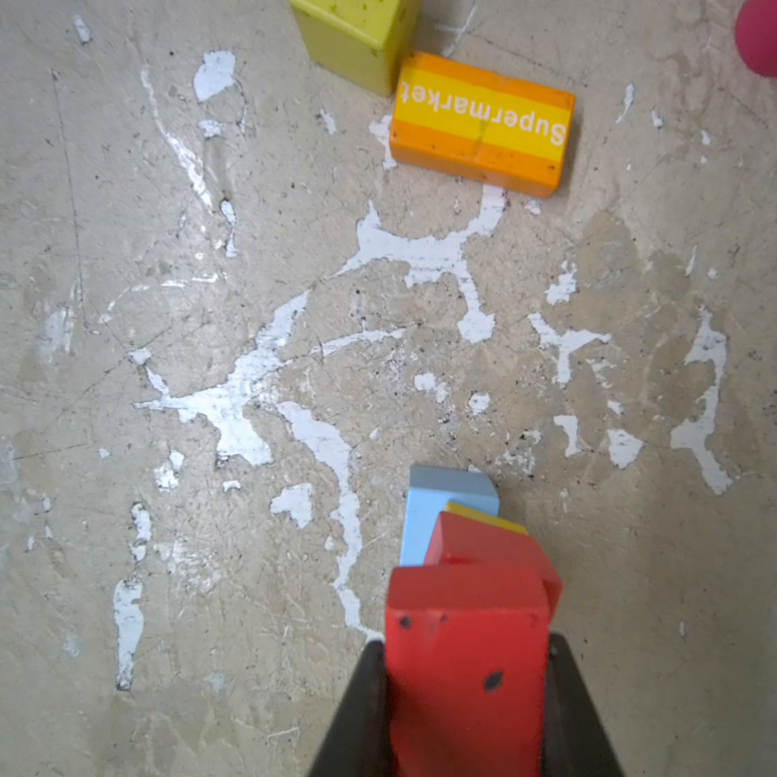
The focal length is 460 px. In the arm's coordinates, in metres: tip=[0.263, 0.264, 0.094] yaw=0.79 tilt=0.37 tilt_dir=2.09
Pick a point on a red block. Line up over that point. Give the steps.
Red block: pixel (465, 709)
Going straight down, the gripper lands at: (448, 670)
Offset right in the image ≈ 0.002 m
Offset up in the image ≈ -0.001 m
Image right, in the arm's axes = (cos(yaw), sin(yaw)) = (cos(0.79), sin(0.79)) = (0.704, 0.710)
Image up, in the arm's axes = (-sin(yaw), cos(yaw)) = (-0.710, 0.704)
Move = offset right · image right + offset up · image up = 0.002 · (0.704, 0.710) + (-0.001) · (-0.710, 0.704) = (0.002, 0.001) m
Target = tip + move = (0.263, 0.264) + (0.002, 0.001) = (0.265, 0.265) m
Distance to move = √(0.002² + 0.001²) = 0.002 m
Lined up to begin with (within 0.02 m)? 0.002 < 0.02, so yes
